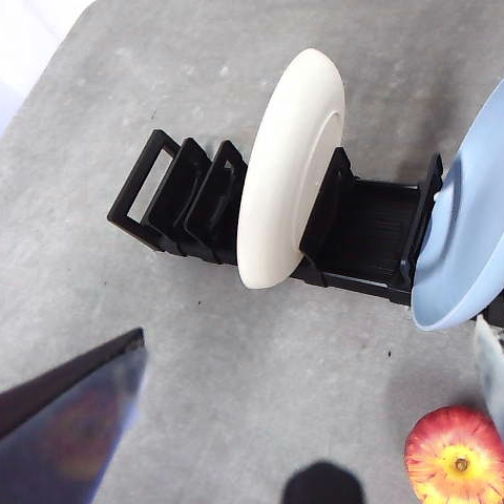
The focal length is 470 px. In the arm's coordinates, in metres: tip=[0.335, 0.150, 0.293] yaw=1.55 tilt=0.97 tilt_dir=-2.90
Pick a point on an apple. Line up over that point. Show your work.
Apple: at (460, 457)
Where the gripper would land: (428, 455)
Gap right in the picture ≈ 0.019 m
Gap up in the picture ≈ -0.001 m
Picture right, in the arm's axes = (cos(yaw), sin(yaw)) = (cos(1.55), sin(1.55)) = (0.021, 1.000)
Picture up, in the arm's axes = (-sin(yaw), cos(yaw)) = (-1.000, 0.021)
Move = gap right × picture right + gap up × picture up = 0.019 × (0.021, 1.000) + (-0.001) × (-1.000, 0.021) = (0.001, 0.019) m
Target = tip + move = (0.335, 0.150) + (0.001, 0.019) = (0.336, 0.169) m
Length of the move = √(0.001² + 0.019²) = 0.019 m
Lined up already (within 0.02 m)? 0.019 < 0.02, so yes
